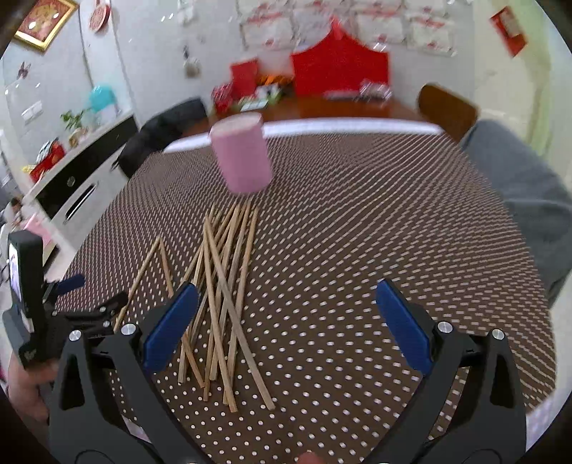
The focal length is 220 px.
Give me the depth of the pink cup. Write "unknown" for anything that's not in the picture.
32 centimeters
